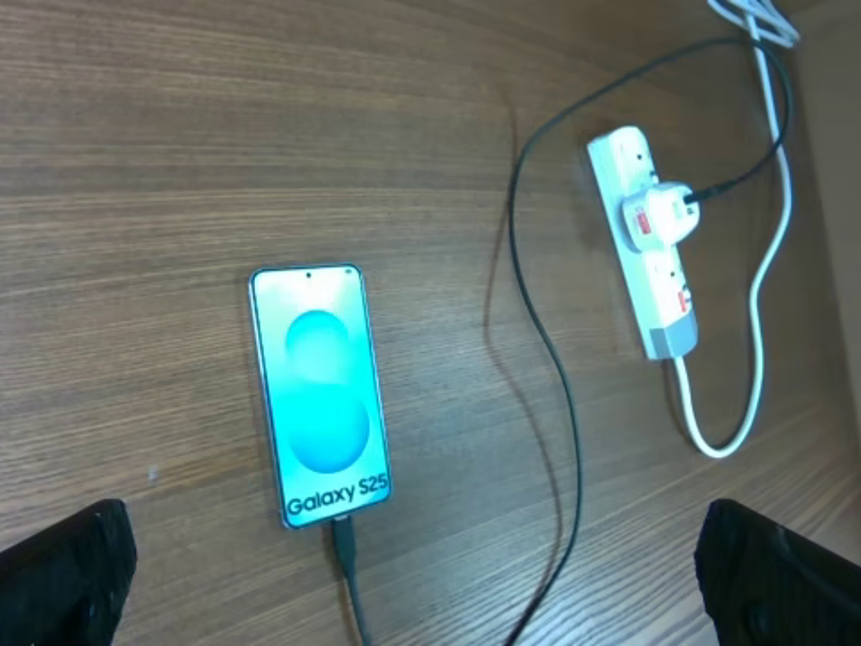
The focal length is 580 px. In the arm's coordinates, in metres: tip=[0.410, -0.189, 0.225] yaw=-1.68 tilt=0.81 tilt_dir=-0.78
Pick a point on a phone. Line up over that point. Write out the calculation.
Phone: at (309, 302)
Where the gripper would land: (159, 446)
Gap right in the picture ≈ 0.074 m
Gap up in the picture ≈ 0.081 m
Picture right, in the arm's axes = (cos(yaw), sin(yaw)) = (cos(-1.68), sin(-1.68)) = (-0.109, -0.994)
Picture up, in the arm's axes = (-sin(yaw), cos(yaw)) = (0.994, -0.109)
Move = gap right × picture right + gap up × picture up = 0.074 × (-0.109, -0.994) + 0.081 × (0.994, -0.109) = (0.072, -0.082) m
Goal = tip + move = (0.410, -0.189) + (0.072, -0.082) = (0.482, -0.271) m
Length of the move = √(0.072² + (-0.082)²) = 0.109 m
Lined up to begin with (within 0.02 m)? 0.109 ≥ 0.02, so no
